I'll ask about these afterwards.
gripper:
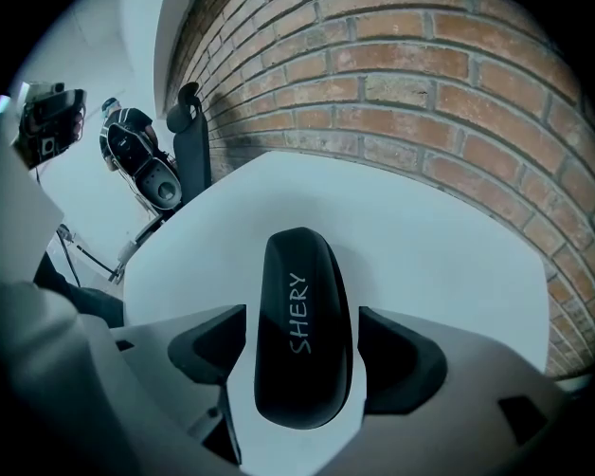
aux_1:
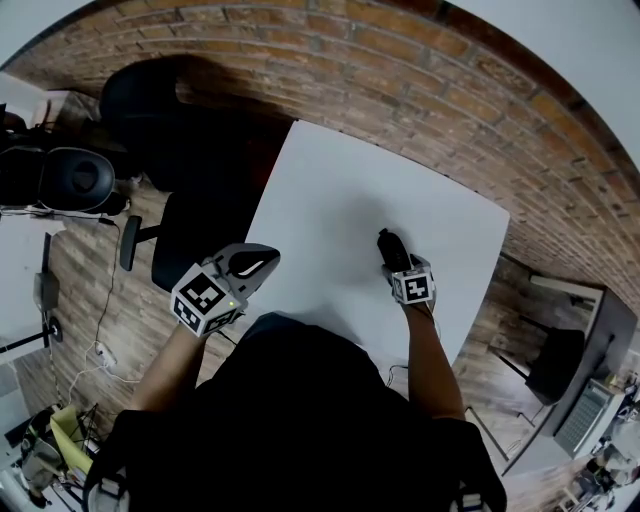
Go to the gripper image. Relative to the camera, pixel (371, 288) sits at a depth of 13.7 cm.
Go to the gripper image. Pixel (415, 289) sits 12.3 cm from the camera.
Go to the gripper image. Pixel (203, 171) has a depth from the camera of 42.3 cm.
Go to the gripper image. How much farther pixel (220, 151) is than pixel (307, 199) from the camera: 54.8 cm.
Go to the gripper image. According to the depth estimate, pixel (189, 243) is 23.9 cm from the camera.
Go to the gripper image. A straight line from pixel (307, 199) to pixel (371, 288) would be 17.6 cm long.
